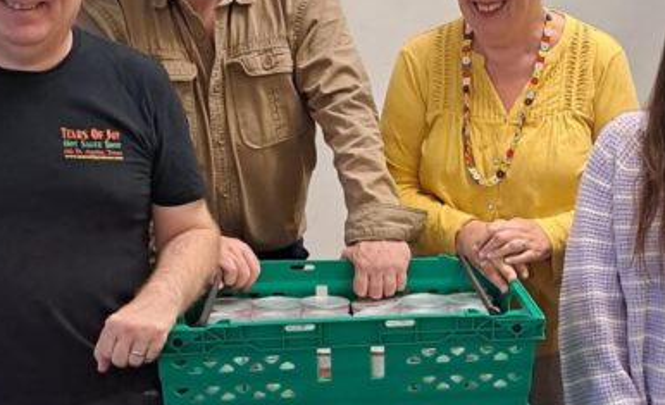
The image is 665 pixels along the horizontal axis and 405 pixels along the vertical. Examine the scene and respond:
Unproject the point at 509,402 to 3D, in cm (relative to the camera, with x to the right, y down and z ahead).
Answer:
(23, 26, 116)

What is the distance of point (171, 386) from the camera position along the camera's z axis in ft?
3.80

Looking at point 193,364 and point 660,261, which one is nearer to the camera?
point 193,364

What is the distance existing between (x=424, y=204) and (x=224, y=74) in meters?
0.44

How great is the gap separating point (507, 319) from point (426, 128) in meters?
0.68

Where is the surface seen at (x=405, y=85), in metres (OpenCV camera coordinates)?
(0.14, -0.23, 1.73)

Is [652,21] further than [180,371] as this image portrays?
Yes

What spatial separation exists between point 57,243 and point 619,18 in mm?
3226

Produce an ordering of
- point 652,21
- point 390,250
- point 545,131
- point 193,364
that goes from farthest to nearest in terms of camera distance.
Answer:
point 652,21 > point 545,131 > point 390,250 > point 193,364

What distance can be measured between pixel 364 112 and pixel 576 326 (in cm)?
52

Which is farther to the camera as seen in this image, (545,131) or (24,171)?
(545,131)

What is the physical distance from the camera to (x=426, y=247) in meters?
1.68

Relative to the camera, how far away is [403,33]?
10.5 feet

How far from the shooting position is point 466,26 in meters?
1.73

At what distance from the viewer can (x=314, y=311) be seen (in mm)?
1263

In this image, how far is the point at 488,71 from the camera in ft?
5.56

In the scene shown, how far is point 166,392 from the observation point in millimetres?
1165

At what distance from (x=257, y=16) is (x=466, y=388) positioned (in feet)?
2.51

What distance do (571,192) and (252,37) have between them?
65 cm

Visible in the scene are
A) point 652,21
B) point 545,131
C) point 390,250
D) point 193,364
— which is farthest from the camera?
point 652,21

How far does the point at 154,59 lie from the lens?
1.50 meters

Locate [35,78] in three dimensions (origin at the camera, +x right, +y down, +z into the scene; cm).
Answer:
(-42, -17, 129)

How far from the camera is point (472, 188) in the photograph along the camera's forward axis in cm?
166
